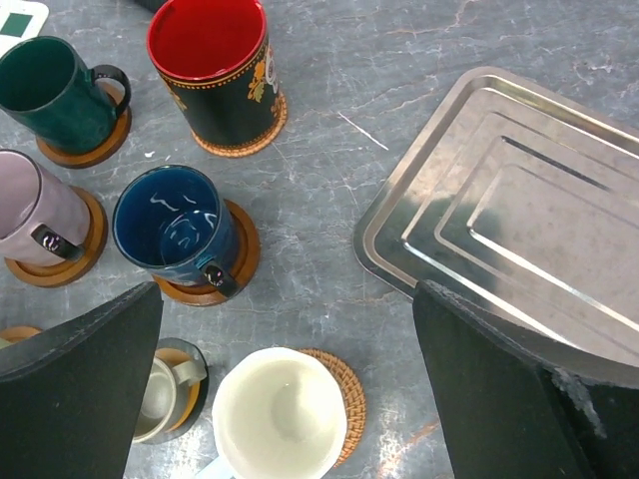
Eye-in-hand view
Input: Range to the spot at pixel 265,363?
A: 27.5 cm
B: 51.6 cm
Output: A
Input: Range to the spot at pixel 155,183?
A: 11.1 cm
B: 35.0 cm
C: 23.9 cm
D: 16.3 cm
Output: B
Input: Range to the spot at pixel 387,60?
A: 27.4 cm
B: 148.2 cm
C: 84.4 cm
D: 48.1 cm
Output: D
